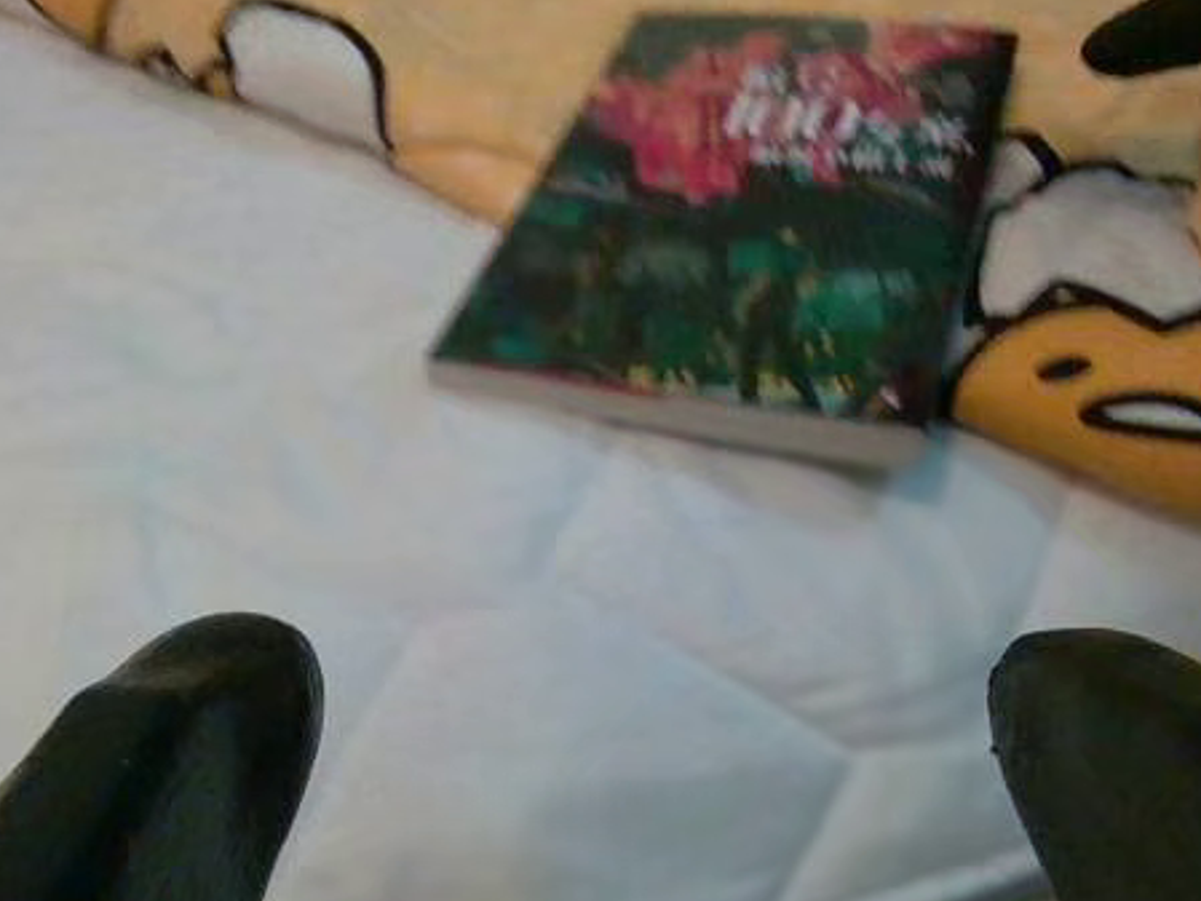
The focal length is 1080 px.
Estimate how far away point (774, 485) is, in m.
0.28
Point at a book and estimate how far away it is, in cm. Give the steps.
Position in the image: (731, 266)
Endpoints: (545, 173), (969, 259)
Size in pixels = √((969 - 545)² + (259 - 173)²) = 433 px
True size ≈ 13.3 cm
Depth = focal length × true size / size in pixels = 1080 × 13.3 / 433 = 33.2 cm
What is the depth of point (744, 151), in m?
0.34
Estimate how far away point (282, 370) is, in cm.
32.3
